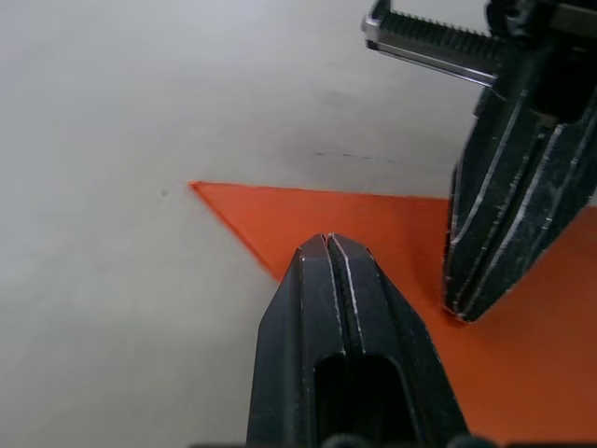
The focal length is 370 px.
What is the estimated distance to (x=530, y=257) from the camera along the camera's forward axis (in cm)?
8.2

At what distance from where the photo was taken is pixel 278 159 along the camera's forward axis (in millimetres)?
141

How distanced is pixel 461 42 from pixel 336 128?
56 mm

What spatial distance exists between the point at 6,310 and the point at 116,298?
28mm

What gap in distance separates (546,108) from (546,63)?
12 mm

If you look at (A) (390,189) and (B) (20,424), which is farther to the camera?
(A) (390,189)

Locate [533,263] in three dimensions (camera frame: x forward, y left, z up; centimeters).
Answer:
(8.3, -5.3, -0.9)

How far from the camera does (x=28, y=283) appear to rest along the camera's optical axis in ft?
0.34

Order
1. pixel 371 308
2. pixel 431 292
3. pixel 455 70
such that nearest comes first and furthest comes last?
pixel 371 308, pixel 431 292, pixel 455 70

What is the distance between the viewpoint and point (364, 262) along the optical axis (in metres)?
0.07

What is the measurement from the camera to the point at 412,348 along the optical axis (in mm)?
61

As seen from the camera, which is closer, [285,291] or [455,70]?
[285,291]

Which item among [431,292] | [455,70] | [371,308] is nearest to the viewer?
[371,308]

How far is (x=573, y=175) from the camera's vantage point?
0.260ft

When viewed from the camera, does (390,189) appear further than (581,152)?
Yes

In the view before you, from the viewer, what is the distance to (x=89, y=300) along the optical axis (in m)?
0.10

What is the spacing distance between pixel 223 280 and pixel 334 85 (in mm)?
121

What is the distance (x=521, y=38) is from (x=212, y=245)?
0.329 ft

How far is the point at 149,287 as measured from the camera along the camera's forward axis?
103 millimetres

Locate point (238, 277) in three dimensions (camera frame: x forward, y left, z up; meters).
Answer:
(0.106, 0.017, -0.016)

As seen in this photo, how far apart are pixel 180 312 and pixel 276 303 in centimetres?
4.0

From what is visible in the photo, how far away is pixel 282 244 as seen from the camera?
4.42 inches

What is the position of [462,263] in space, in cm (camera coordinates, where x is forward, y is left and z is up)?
(9.2, -4.1, -1.0)
